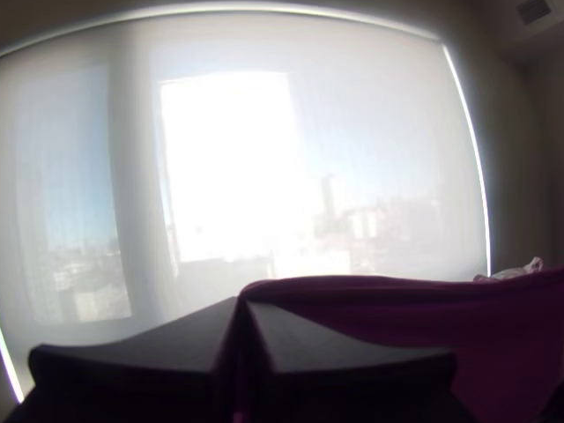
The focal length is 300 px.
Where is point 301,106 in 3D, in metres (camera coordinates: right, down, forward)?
(0.068, -0.328, 0.911)

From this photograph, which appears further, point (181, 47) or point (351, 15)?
point (351, 15)

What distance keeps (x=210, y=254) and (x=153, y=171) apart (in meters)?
0.28

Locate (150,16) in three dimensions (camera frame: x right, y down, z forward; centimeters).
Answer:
(-41.4, -66.8, 79.9)

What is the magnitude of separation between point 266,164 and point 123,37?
2.082ft

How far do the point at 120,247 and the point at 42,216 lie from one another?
10.41 inches

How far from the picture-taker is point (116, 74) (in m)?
0.76

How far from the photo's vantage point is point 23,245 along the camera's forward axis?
0.64m

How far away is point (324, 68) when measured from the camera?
0.95m

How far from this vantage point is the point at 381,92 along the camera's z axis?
100.7 cm

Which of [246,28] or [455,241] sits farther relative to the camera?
[455,241]

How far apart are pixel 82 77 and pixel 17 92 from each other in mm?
255

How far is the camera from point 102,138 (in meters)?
0.74

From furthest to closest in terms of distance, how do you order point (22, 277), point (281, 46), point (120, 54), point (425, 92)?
point (425, 92) > point (281, 46) > point (120, 54) > point (22, 277)

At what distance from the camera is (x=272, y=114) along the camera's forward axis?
34.75 inches

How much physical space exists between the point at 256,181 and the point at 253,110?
0.22 metres

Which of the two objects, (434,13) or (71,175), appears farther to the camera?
(434,13)

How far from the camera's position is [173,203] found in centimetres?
78.5

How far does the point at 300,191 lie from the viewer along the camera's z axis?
0.88 meters

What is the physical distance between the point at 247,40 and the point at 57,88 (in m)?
0.63

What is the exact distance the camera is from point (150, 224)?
764 mm

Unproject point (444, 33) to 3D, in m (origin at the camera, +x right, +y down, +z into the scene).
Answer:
(0.849, -0.886, 1.180)

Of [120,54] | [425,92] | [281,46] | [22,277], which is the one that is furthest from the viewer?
[425,92]
